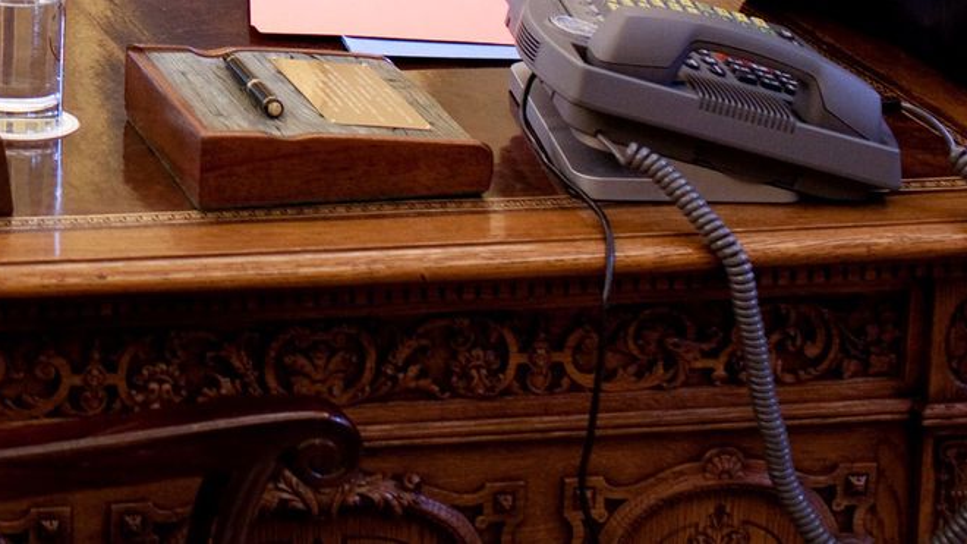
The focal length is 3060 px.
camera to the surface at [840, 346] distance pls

Around 215.0 cm.

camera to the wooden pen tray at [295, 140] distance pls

Around 207.5 cm.

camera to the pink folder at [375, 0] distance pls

Around 260.0 cm.

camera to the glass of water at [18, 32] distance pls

Around 223.0 cm.

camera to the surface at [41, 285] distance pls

Around 197.3 cm.

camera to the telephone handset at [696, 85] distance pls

Around 214.2 cm.

